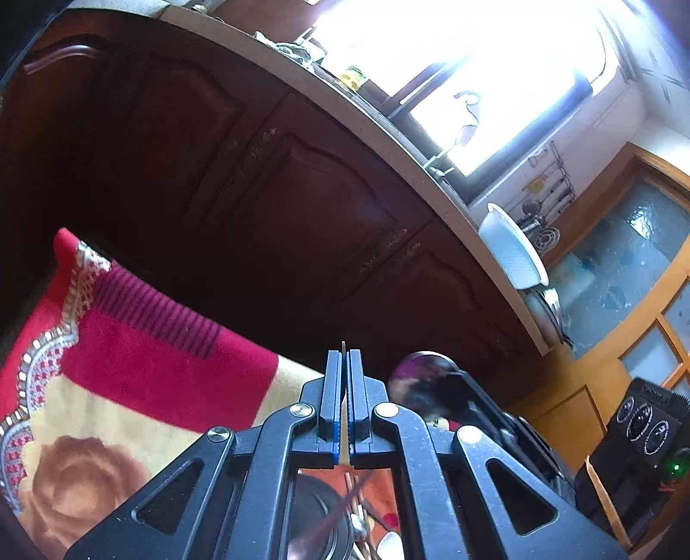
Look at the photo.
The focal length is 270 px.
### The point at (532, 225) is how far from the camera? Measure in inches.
37.8 inches.

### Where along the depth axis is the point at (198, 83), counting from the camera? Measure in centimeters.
34.6 centimeters.

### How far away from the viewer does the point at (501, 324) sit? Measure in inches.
31.4 inches.

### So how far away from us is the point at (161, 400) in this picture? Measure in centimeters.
17.8 centimeters.

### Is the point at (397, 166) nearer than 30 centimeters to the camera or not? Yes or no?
No.

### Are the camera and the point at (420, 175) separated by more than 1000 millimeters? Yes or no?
No.

